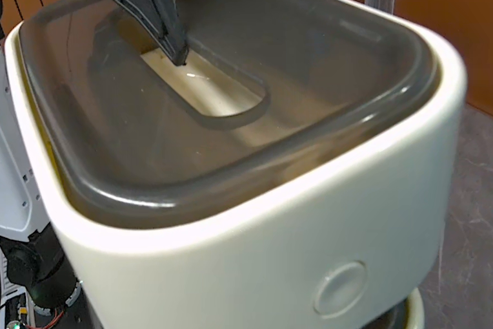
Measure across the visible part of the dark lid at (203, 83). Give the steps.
Physical size ≈ 10.4 cm
Opposite edges: (46, 137), (392, 20)
Size in the image = √((392 − 46)² + (137 − 20)²) = 365 px
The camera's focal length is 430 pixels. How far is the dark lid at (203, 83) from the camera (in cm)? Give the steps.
Distance = focal length × physical size ÷ size in the image = 430 × 10.4 ÷ 365 = 12.3 cm
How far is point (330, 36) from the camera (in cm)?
13.6
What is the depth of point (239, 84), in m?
0.140
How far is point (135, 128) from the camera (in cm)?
11.8
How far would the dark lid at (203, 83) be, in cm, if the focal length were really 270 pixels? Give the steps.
Distance = focal length × physical size ÷ size in the image = 270 × 10.4 ÷ 365 = 7.7 cm
